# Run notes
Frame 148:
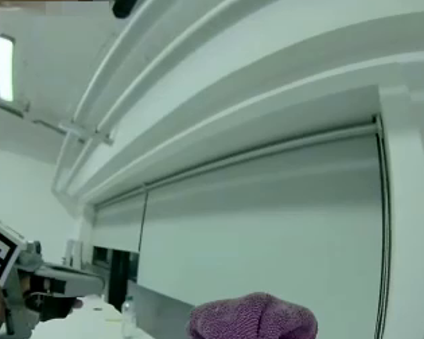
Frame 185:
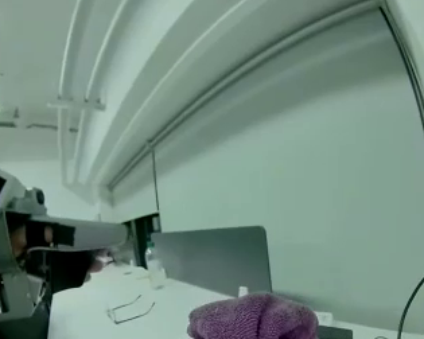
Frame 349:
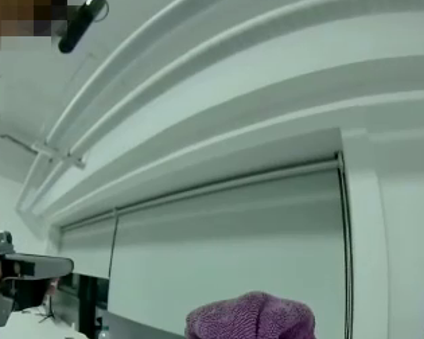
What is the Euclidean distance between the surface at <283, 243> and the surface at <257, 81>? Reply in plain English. The 3D distance between the surface at <283, 243> and the surface at <257, 81> comes to 73.7 centimetres.
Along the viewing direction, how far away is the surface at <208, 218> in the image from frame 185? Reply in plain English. Along the camera's viewing axis, the surface at <208, 218> in the image from frame 185 is 115.7 centimetres out.
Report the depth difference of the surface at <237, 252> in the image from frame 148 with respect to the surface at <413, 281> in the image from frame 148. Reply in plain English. The range offset of the surface at <237, 252> in the image from frame 148 beyond the surface at <413, 281> in the image from frame 148 is 65.0 centimetres.
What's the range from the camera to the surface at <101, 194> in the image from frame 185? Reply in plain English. Along the camera's viewing axis, the surface at <101, 194> in the image from frame 185 is 305.7 centimetres out.
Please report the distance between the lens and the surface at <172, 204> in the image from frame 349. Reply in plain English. From where the picture was taken, the surface at <172, 204> in the image from frame 349 is about 136.2 centimetres away.
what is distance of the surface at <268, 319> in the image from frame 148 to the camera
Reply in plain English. The distance from the camera to the surface at <268, 319> in the image from frame 148 is 7.6 centimetres.
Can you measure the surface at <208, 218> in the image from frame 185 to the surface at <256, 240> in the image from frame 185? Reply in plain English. Measured point to point, the surface at <208, 218> in the image from frame 185 and the surface at <256, 240> in the image from frame 185 are 64.3 centimetres apart.
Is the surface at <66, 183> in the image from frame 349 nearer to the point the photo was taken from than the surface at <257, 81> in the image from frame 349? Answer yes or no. No
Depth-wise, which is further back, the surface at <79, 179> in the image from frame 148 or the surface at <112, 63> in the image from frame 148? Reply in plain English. Of the surface at <79, 179> in the image from frame 148 and the surface at <112, 63> in the image from frame 148, the one sitting further away is the surface at <79, 179> in the image from frame 148.
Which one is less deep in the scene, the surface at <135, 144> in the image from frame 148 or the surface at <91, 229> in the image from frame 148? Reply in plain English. Comparing the surface at <135, 144> in the image from frame 148 with the surface at <91, 229> in the image from frame 148, the nearer to the camera is the surface at <135, 144> in the image from frame 148.
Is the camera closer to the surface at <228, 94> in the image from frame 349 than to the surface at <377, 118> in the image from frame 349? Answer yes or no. No
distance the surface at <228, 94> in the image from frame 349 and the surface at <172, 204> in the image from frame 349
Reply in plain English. The surface at <228, 94> in the image from frame 349 and the surface at <172, 204> in the image from frame 349 are 76.8 centimetres apart.
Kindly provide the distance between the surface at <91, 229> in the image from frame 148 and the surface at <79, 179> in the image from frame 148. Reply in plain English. A string stretched from the surface at <91, 229> in the image from frame 148 to the surface at <79, 179> in the image from frame 148 would measure 76.6 centimetres.
